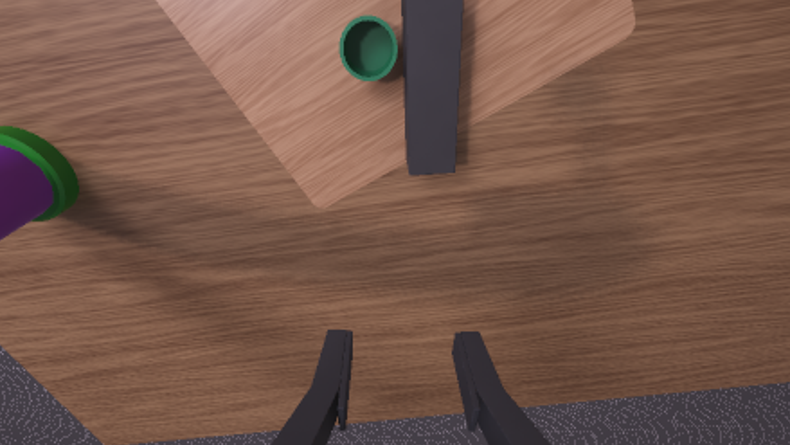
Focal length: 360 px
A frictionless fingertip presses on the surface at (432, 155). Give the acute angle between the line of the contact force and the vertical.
0°.
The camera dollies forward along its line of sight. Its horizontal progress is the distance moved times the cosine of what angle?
61°.
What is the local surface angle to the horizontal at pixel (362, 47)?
0°.
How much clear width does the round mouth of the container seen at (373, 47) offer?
3.7 centimeters.
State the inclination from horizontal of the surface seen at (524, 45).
0°.
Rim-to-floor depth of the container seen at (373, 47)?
2.8 centimeters.
